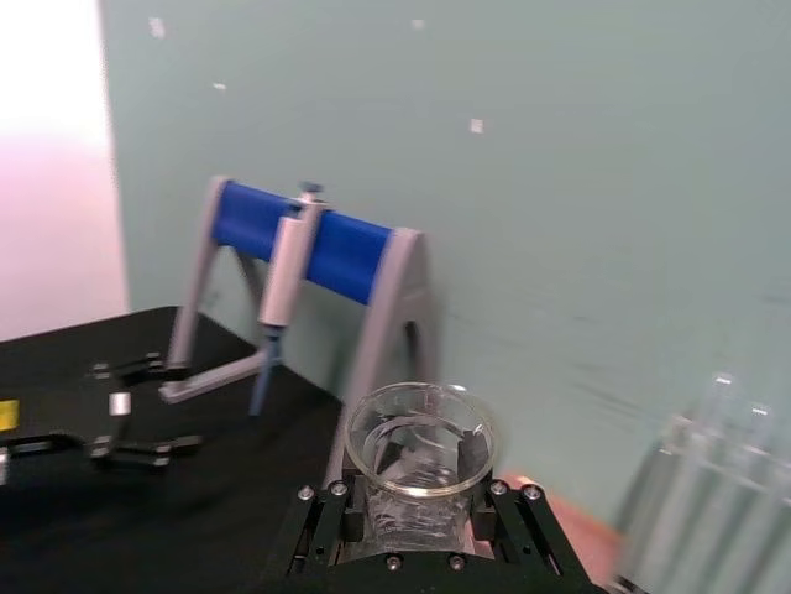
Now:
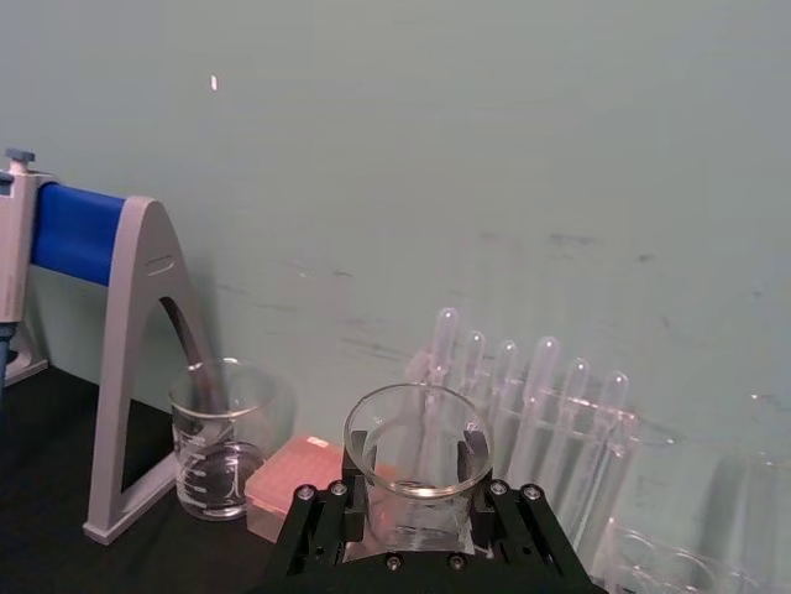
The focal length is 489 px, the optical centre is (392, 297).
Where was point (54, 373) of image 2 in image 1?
[285, 370]
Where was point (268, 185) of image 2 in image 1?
[517, 223]
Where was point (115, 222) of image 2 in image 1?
[380, 249]
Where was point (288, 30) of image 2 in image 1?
[563, 78]
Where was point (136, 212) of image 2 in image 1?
[402, 241]
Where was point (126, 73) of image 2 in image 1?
[395, 117]
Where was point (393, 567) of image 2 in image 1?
on the gripper
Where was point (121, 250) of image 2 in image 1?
[386, 275]
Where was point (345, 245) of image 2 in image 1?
[592, 290]
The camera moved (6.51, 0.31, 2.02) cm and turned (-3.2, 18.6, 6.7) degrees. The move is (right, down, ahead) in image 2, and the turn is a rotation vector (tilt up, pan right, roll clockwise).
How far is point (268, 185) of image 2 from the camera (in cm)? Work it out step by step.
Same point in image 1: (517, 223)
Lens distortion: small
Without the rotation = (517, 223) rotated by (3.2, -18.6, -6.7) degrees = (345, 192)
Disparity in x = 345 − 268 = 77 px
Pixels from centre = 345 − 392 = -47 px
Depth = (focal length × move right − pixels from centre × move ahead) ÷ disparity = (489 × 6.51 − (-47) × 2.02) ÷ 77 = (3183.39 − (-94.94)) ÷ 77 = 3278.33 ÷ 77 = 42.6 cm
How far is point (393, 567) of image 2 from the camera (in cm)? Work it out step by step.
Same point in image 1: it moves with the camera, so can't triangulate
Depth ≈ 10.4 cm
